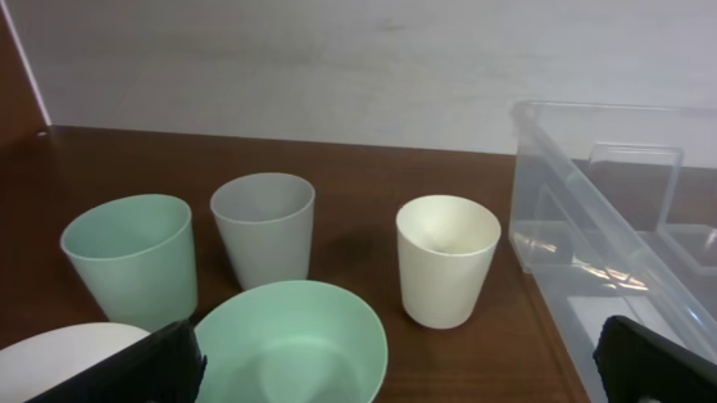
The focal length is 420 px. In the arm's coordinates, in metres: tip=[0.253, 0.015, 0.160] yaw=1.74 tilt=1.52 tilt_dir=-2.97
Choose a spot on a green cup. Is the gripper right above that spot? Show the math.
Green cup: pixel (144, 282)
Going straight down, the gripper lands: below the image
Gap right in the image ≈ -0.162 m
Gap up in the image ≈ 0.138 m
Image right, in the arm's axes = (cos(yaw), sin(yaw)) = (cos(1.74), sin(1.74)) = (-0.168, 0.986)
Image up, in the arm's axes = (-sin(yaw), cos(yaw)) = (-0.986, -0.168)
Move = gap right * image right + gap up * image up = -0.162 * (-0.168, 0.986) + 0.138 * (-0.986, -0.168) = (-0.109, -0.183) m
New position = tip + move = (0.253, 0.015) + (-0.109, -0.183) = (0.144, -0.168) m
Length of the move = sqrt((-0.109)^2 + (-0.183)^2) = 0.213 m
Lined up (within 0.02 m)? 0.213 >= 0.02, so no
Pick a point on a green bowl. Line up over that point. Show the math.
Green bowl: pixel (293, 339)
Going straight down, the gripper lands: below the image
Gap right in the image ≈ -0.071 m
Gap up in the image ≈ 0.145 m
Image right, in the arm's axes = (cos(yaw), sin(yaw)) = (cos(1.74), sin(1.74)) = (-0.168, 0.986)
Image up, in the arm's axes = (-sin(yaw), cos(yaw)) = (-0.986, -0.168)
Move = gap right * image right + gap up * image up = -0.071 * (-0.168, 0.986) + 0.145 * (-0.986, -0.168) = (-0.131, -0.094) m
New position = tip + move = (0.253, 0.015) + (-0.131, -0.094) = (0.122, -0.079) m
Length of the move = sqrt((-0.131)^2 + (-0.094)^2) = 0.161 m
Already lined up (within 0.02 m)? 0.161 >= 0.02, so no
